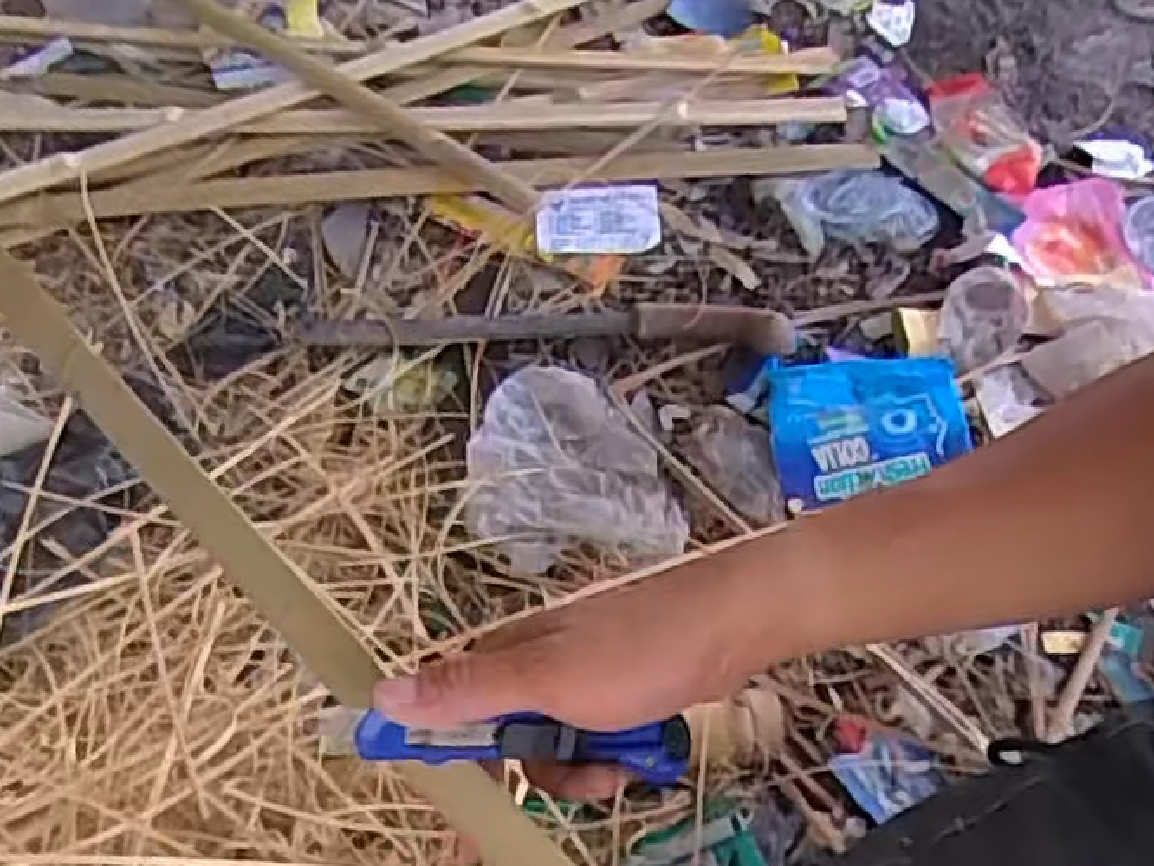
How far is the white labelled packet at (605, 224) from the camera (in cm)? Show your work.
Edges: (534, 223), (660, 218)
Real size across the view ≈ 11.1 cm
Size in the image = √((660 − 534)² + (223 − 218)²) = 126 px
Focal length ≈ 1120 px
Distance from the camera = focal length × real size ÷ size in the image = 1120 × 11.1 ÷ 126 = 98.7 cm
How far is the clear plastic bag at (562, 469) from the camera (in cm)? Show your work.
Edges: (462, 514), (686, 514)
Real size across the view ≈ 16.7 cm
Size in the image = 686 − 462 = 224 px
Distance from the camera = focal length × real size ÷ size in the image = 1120 × 16.7 ÷ 224 = 83.5 cm
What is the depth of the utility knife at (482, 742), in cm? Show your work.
Edges: (320, 740), (689, 751)
Real size across the view ≈ 14.1 cm
Size in the image = √((689 − 320)² + (751 − 740)²) = 369 px
Distance from the camera = focal length × real size ÷ size in the image = 1120 × 14.1 ÷ 369 = 42.8 cm
